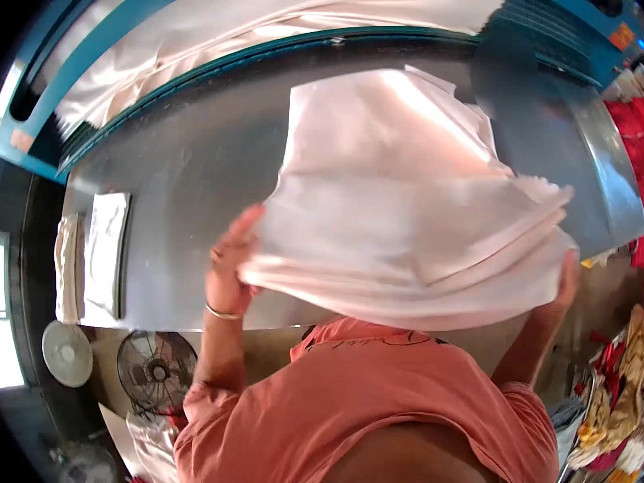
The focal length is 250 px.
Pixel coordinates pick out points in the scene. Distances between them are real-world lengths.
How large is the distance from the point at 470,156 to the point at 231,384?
0.621m

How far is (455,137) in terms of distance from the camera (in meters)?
0.466

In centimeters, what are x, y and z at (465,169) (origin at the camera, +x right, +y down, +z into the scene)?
(29.8, -15.4, 44.4)

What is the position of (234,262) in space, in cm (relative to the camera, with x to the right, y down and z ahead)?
(-9.8, 2.3, 26.4)

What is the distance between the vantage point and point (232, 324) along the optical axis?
30.1 cm

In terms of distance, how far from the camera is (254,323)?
3.810 feet

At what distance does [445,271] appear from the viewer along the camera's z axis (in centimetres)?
26.0

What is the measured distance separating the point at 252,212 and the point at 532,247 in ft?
1.129

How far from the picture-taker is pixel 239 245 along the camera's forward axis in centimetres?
26.8

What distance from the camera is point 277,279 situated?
25.9 centimetres

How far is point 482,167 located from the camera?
17.10 inches

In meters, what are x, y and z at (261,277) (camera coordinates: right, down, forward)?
(-0.065, 0.038, 0.258)

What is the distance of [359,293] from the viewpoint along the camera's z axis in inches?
10.38

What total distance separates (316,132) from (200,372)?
528 mm

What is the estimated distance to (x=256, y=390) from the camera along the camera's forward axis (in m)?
0.212
